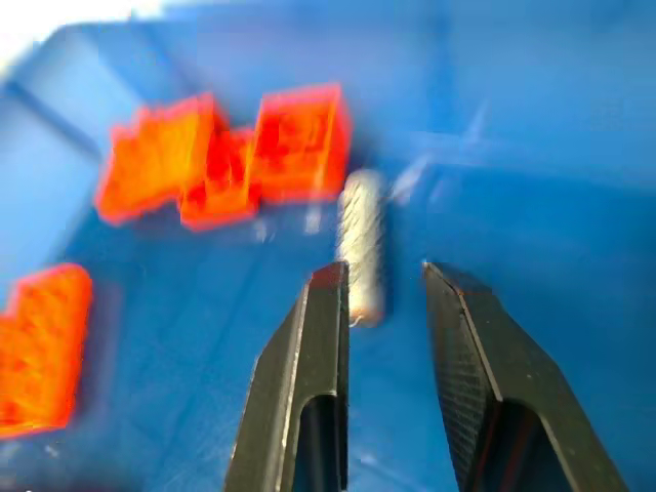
estimated depth of the spot at [138, 145] (inches): 7.8
which nearer the spot at [73, 78] vs the spot at [556, 380]: spot at [556, 380]
camera-to-spot at [33, 59] distance (inches): 7.3
distance camera to the spot at [28, 338] (inches): 7.0
measured depth of the spot at [377, 154] (inches): 6.4
